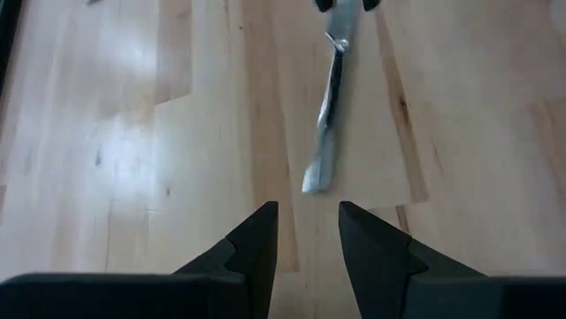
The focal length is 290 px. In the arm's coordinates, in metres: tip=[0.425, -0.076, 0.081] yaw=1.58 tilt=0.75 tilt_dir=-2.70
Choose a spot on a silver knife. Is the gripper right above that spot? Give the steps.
Silver knife: at (317, 186)
Going straight down, the gripper lands at: (350, 229)
Gap right in the image ≈ -0.020 m
Gap up in the image ≈ 0.030 m
Image right, in the arm's axes = (cos(yaw), sin(yaw)) = (cos(1.58), sin(1.58)) = (-0.009, 1.000)
Image up, in the arm's axes = (-sin(yaw), cos(yaw)) = (-1.000, -0.009)
Move = gap right × image right + gap up × image up = -0.020 × (-0.009, 1.000) + 0.030 × (-1.000, -0.009) = (-0.030, -0.020) m
Target = tip + move = (0.425, -0.076) + (-0.030, -0.020) = (0.395, -0.096) m
Length of the move = √((-0.030)² + (-0.020)²) = 0.036 m
Lined up (within 0.02 m)? 0.036 ≥ 0.02, so no
